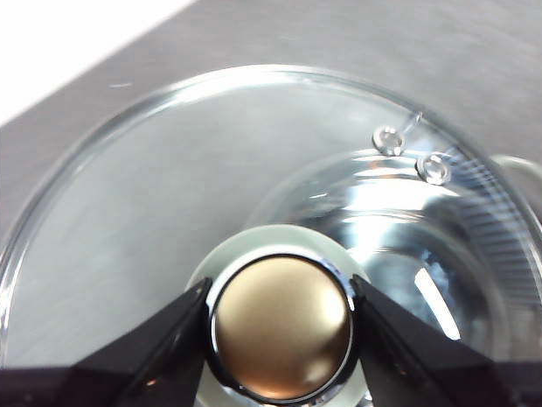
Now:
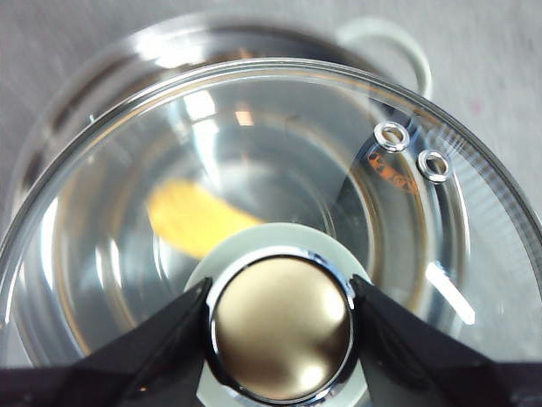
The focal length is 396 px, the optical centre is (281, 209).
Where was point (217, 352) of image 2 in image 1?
moved
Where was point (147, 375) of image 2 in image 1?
on the gripper
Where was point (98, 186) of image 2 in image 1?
hidden
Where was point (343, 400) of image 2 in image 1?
moved
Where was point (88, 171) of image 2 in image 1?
hidden
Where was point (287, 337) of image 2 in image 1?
moved
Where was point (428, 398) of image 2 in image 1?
on the gripper
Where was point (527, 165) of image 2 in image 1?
out of view
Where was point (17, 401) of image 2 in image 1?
on the gripper
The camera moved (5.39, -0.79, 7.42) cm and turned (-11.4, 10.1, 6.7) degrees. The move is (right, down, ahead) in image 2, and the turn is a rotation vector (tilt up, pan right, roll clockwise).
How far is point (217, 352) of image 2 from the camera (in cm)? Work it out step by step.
In image 1: it moved, so can't triangulate
Depth ≈ 10.2 cm
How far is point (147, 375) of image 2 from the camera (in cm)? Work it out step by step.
In image 1: it moves with the camera, so can't triangulate
Depth ≈ 7.9 cm
